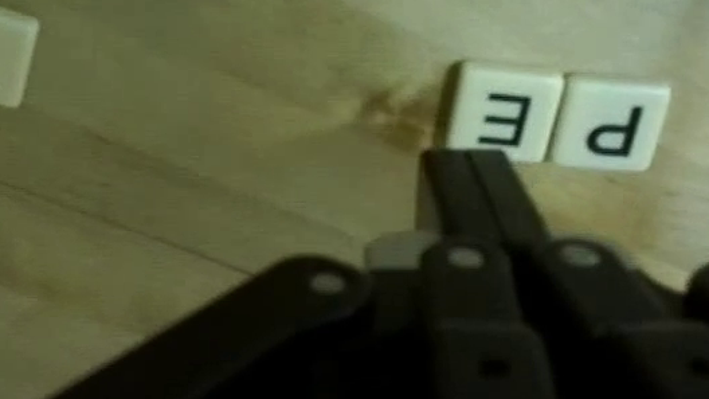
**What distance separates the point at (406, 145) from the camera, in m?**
Approx. 0.193 m

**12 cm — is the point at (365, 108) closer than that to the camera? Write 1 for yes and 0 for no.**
0

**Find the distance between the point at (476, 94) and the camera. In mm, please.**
Approx. 182 mm

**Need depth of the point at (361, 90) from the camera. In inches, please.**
Approx. 7.3 in

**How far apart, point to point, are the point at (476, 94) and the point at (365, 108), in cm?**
Approx. 2.1 cm

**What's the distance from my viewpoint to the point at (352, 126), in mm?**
Approx. 190 mm

